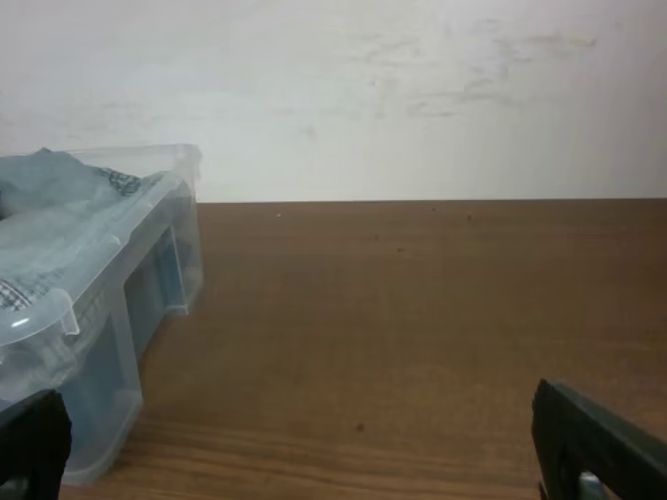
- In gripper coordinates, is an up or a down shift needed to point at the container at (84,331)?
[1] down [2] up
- 1
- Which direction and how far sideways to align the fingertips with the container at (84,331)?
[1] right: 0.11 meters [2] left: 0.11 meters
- 2
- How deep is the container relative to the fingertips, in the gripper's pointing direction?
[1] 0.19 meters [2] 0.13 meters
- 2
